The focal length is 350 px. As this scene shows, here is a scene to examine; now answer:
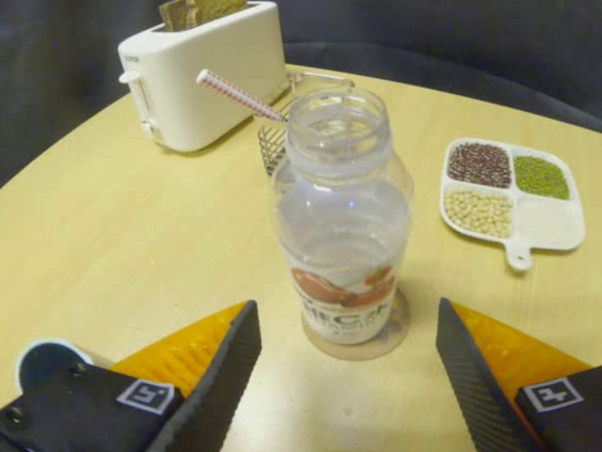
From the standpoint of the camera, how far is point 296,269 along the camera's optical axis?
0.16 m

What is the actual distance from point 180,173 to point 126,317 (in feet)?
0.72

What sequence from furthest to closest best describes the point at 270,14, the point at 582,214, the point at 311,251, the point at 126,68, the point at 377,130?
1. the point at 270,14
2. the point at 126,68
3. the point at 582,214
4. the point at 311,251
5. the point at 377,130

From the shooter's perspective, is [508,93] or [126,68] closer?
[126,68]

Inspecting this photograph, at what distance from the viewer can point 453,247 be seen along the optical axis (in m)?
0.29

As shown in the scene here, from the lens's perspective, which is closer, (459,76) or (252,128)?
(252,128)

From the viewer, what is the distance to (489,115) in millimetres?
415

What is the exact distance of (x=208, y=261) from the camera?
13.09 inches

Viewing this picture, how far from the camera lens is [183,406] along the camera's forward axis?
8.0 cm

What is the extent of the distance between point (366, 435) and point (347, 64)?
2.539ft

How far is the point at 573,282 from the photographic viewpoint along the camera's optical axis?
239 mm

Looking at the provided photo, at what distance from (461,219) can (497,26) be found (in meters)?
0.45

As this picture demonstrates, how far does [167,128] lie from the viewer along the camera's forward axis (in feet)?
1.35

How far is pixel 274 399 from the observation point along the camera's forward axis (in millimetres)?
243

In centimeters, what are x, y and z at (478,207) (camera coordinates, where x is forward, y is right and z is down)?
(29.3, 16.2, -1.6)

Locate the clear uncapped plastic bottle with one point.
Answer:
(343, 218)

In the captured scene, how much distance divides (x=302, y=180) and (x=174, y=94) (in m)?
0.33

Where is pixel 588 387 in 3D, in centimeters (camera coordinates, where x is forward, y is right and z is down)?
(6.0, 7.1, 5.5)
